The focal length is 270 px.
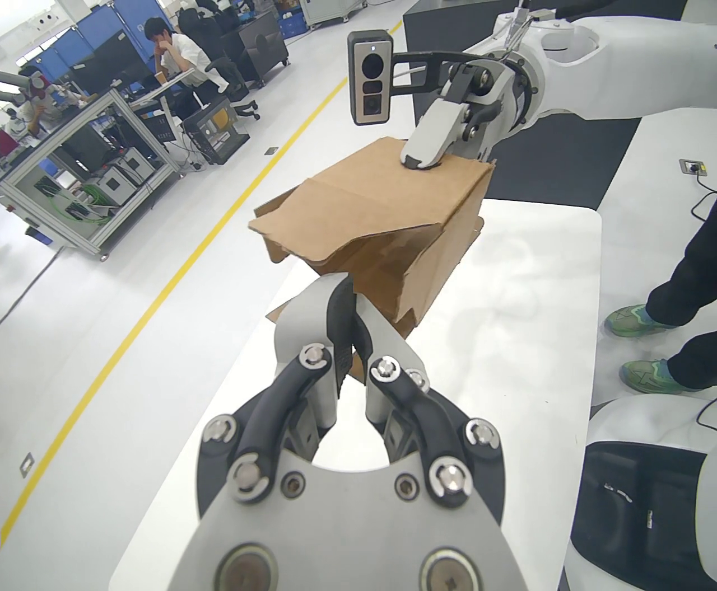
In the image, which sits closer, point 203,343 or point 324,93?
point 203,343

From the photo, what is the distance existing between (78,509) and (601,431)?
7.389ft

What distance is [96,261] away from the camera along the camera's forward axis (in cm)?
237.8

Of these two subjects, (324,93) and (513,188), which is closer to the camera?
(513,188)

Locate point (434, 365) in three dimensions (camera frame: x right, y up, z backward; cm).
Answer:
(14.3, -11.1, -44.4)

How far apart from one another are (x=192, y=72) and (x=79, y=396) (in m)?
2.822

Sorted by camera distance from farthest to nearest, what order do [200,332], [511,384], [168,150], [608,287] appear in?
[168,150], [200,332], [608,287], [511,384]

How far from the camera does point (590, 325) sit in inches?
15.70

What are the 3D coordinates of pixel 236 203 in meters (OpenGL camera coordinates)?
(-0.919, 0.776, -2.155)

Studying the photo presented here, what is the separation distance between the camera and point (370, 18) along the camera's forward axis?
13.293 ft

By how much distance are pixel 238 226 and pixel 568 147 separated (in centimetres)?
193.9

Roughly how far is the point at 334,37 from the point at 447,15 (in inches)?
180.88

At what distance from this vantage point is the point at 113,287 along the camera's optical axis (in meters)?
2.063

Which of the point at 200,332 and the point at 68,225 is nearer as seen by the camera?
the point at 200,332

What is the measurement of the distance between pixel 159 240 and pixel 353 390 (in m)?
2.465

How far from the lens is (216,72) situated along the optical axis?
2.567m

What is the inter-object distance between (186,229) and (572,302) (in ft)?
8.226

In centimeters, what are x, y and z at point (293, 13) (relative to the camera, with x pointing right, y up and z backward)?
(-120.1, 609.7, -527.9)

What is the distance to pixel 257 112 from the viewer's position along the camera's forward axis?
3.098m

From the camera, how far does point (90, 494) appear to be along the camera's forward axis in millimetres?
1237

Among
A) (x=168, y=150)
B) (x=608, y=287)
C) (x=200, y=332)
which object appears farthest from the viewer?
(x=168, y=150)

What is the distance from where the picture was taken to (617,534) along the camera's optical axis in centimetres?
52.4

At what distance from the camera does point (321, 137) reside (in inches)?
91.60
